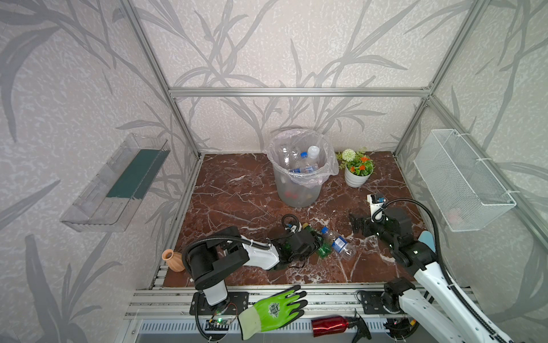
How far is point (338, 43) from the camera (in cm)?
82.9
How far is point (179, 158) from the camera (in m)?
1.096
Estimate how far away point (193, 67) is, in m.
0.889
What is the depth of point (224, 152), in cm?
125.9
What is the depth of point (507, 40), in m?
0.650
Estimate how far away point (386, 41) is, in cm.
82.7
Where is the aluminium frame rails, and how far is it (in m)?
(312, 292), 0.784 m
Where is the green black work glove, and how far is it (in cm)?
(279, 310), 72.2 cm
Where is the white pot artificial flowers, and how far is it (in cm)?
(359, 167), 97.3 cm
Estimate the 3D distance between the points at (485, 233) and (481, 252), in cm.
7.6
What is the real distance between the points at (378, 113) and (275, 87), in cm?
54.0
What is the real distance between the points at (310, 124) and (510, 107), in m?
0.742
